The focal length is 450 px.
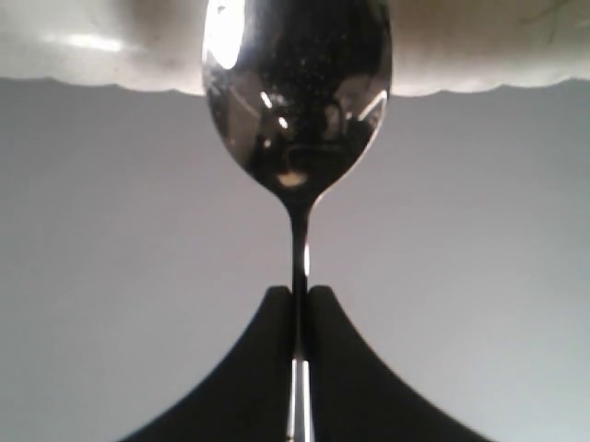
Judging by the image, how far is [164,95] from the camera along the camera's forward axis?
0.576 metres

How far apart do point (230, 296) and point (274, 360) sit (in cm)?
52.6

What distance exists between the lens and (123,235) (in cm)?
59.3

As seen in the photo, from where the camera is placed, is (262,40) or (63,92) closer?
(262,40)

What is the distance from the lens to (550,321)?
22.89 inches

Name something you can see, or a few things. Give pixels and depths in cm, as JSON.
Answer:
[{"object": "spoon", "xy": [295, 101], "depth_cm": 10.1}]

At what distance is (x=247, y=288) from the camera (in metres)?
0.591

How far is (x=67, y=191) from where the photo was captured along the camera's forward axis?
0.589 m

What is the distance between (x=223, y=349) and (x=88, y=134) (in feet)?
1.069

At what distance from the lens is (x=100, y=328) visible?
59.6cm

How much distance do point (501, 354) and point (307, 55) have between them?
59.3cm

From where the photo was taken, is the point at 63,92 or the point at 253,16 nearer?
the point at 253,16

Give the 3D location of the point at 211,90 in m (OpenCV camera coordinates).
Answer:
(-0.019, -0.025, 0.104)

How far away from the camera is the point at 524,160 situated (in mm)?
571

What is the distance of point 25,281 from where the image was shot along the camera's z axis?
23.32 inches

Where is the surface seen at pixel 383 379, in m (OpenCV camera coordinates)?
(0.015, 0.029, 0.075)

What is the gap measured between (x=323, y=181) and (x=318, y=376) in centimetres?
4.5
